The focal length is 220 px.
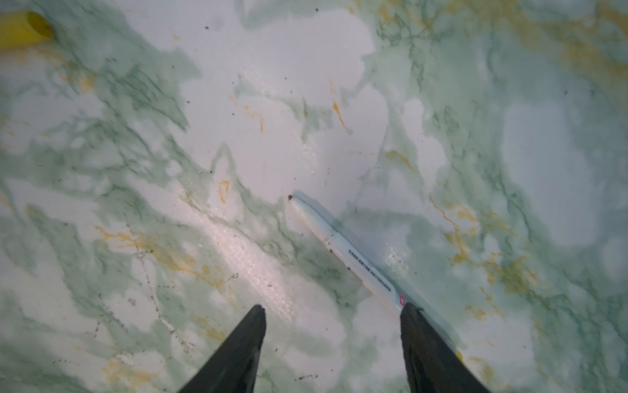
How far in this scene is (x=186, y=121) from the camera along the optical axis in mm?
114

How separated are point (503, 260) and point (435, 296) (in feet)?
0.14

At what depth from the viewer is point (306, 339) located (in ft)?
0.43

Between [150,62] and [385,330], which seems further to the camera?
[385,330]

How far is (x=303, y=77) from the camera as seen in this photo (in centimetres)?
11.0

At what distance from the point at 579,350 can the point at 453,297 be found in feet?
0.28

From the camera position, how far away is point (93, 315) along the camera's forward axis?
13.1 cm

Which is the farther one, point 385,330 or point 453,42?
point 385,330

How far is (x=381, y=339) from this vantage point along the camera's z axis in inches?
5.17

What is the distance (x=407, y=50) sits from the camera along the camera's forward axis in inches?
4.24

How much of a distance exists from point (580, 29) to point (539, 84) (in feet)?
0.10

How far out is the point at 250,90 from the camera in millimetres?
111

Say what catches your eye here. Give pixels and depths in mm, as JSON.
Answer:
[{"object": "white printed pen", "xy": [343, 251], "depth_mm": 122}]

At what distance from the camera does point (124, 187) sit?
0.12 metres

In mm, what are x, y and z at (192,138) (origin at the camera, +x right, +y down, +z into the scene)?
(-70, -27, 115)

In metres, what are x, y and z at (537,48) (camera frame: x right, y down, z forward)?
(0.104, -0.066, 0.107)

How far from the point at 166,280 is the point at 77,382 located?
0.09 m
